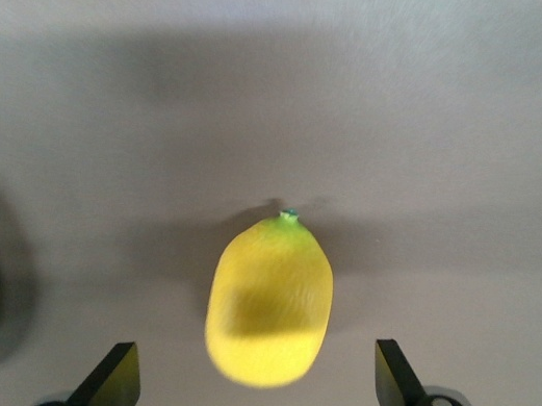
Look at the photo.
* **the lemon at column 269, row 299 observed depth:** 18.1 centimeters
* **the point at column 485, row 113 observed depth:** 19.6 centimeters
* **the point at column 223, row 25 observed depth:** 18.9 centimeters
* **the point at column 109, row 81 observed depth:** 20.3 centimeters
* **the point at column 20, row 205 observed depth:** 23.2 centimeters
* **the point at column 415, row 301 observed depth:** 24.1 centimeters
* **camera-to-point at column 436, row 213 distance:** 21.9 centimeters
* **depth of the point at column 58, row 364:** 27.8 centimeters
